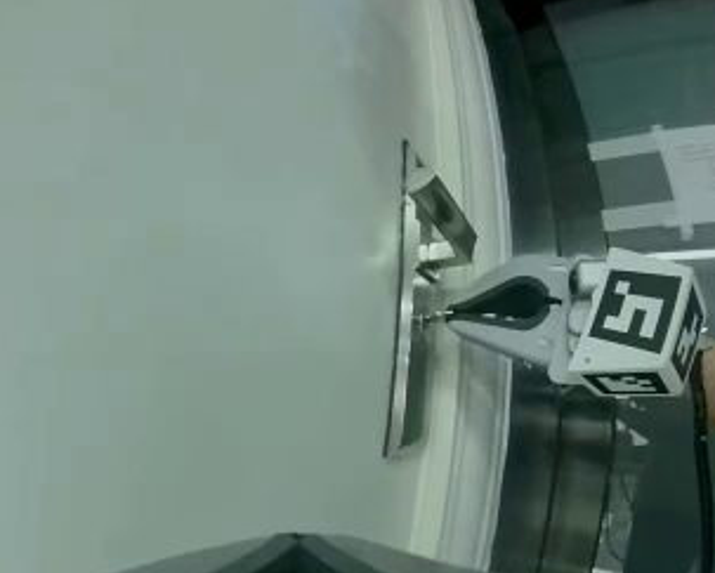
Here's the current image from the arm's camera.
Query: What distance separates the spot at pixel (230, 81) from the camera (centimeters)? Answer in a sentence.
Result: The depth of the spot at pixel (230, 81) is 20.7 cm.
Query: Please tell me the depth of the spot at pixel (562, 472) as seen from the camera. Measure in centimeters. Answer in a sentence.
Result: The distance between the camera and the spot at pixel (562, 472) comes out to 59.4 cm.
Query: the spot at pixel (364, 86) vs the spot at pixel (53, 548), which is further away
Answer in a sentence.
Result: Measured from the camera, the farther of the spot at pixel (364, 86) and the spot at pixel (53, 548) is the spot at pixel (364, 86).
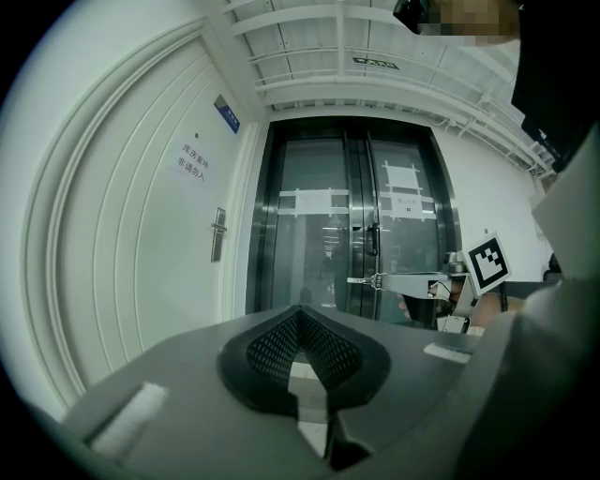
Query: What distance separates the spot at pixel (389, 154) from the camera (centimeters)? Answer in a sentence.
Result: The depth of the spot at pixel (389, 154) is 116.5 cm.
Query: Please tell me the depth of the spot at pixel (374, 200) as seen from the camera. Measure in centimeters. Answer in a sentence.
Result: The distance between the camera and the spot at pixel (374, 200) comes out to 110.8 cm.
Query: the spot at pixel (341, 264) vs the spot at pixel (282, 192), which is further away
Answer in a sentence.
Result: Measured from the camera, the farther of the spot at pixel (341, 264) and the spot at pixel (282, 192) is the spot at pixel (282, 192).
